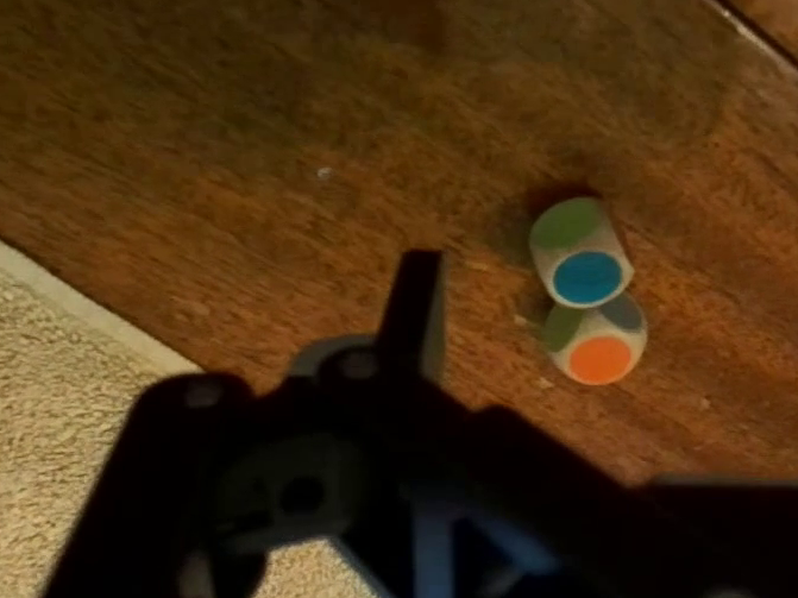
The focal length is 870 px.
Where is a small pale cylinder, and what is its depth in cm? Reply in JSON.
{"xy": [584, 270], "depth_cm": 20.3}
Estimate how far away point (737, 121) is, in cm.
20.5
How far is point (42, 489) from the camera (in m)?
0.256
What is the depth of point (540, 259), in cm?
20.4
